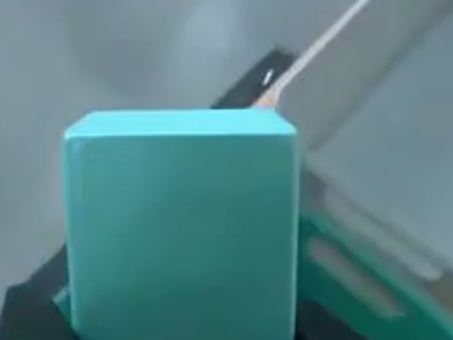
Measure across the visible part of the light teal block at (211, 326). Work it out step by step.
Real size ≈ 2.8 cm
Edge pixels: (73, 326), (292, 326)
Size in pixels = 292 − 73 = 219 px
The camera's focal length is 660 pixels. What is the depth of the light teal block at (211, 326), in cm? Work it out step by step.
Depth = focal length × real size / size in pixels = 660 × 2.8 / 219 = 8.4 cm
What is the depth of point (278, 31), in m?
1.519
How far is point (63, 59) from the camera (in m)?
1.547
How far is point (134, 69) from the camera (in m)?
1.516
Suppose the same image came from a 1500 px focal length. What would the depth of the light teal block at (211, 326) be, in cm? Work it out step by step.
Depth = focal length × real size / size in pixels = 1500 × 2.8 / 219 = 19.2 cm
